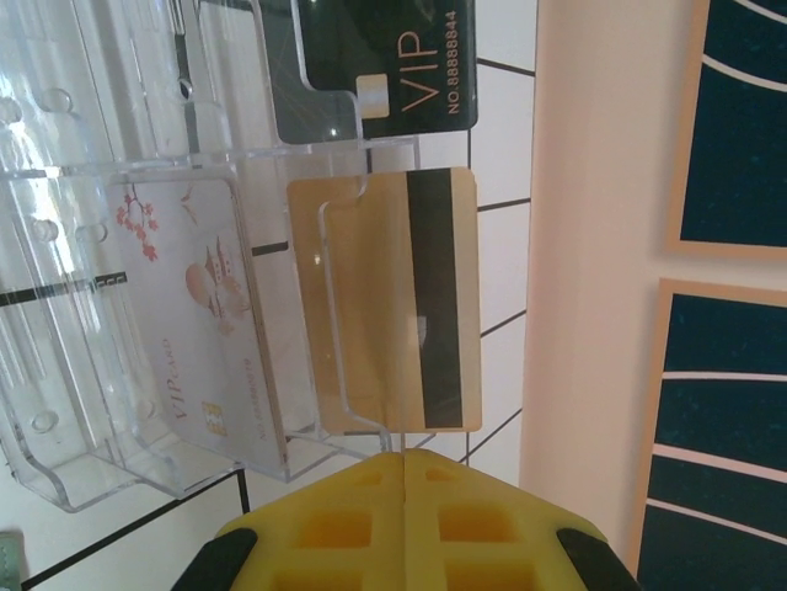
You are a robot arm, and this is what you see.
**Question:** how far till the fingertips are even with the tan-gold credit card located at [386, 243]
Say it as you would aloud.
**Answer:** Six centimetres

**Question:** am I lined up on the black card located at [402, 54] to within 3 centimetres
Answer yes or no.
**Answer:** No

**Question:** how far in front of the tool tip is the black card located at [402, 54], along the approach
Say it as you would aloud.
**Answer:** Seven centimetres

